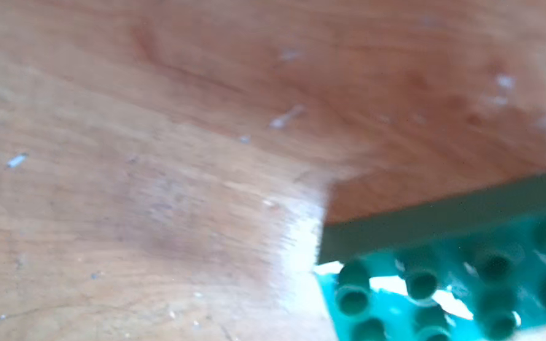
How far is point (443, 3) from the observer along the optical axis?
0.088 meters

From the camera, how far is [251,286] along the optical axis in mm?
121

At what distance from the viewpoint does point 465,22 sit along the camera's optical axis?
0.088m

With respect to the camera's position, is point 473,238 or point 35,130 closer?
point 473,238

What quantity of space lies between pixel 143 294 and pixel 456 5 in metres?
0.109

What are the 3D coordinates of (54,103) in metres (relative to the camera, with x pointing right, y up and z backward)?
(-0.048, 0.013, -0.113)

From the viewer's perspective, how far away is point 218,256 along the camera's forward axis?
12.0 centimetres

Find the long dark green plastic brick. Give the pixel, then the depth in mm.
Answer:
(456,275), 87 mm

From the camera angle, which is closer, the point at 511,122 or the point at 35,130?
the point at 511,122

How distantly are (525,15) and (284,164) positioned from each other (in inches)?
2.53

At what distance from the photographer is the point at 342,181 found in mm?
106

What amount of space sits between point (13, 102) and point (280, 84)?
0.202 ft

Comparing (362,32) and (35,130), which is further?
(35,130)

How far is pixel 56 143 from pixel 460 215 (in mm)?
99

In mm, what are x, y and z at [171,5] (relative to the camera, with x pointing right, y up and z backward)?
(-19, 32, -101)

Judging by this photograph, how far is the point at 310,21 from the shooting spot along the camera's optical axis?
3.76 inches

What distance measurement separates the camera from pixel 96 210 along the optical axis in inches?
4.77

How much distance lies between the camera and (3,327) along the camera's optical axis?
14.0 centimetres
